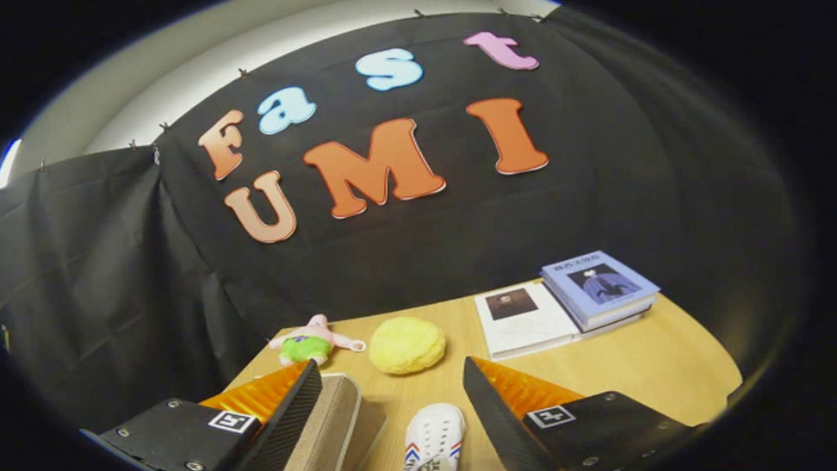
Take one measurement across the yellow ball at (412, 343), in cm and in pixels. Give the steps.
Physical size ≈ 14.6 cm
Endpoints: (368, 349), (444, 340)
Size in the image = √((444 - 368)² + (349 - 340)²) = 77 px
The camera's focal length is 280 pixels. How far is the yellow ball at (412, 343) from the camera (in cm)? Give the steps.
Distance = focal length · physical size / size in the image = 280 · 14.6 / 77 = 53.1 cm
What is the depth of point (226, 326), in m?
1.057
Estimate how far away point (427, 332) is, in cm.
52.1
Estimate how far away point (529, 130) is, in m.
0.647
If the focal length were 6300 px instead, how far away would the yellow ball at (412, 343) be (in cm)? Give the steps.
Distance = focal length · physical size / size in the image = 6300 · 14.6 / 77 = 1194.5 cm
